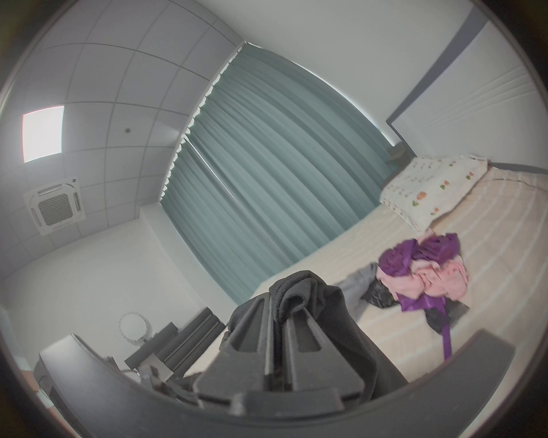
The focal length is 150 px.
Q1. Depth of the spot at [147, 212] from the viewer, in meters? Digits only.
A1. 2.433

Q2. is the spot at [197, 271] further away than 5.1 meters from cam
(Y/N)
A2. N

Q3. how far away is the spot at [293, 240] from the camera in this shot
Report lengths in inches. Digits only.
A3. 69.4

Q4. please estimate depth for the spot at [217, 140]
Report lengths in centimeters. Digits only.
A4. 177.4

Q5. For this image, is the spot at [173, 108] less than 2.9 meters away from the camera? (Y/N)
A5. Y

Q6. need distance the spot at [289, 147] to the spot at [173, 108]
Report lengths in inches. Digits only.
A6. 67.2

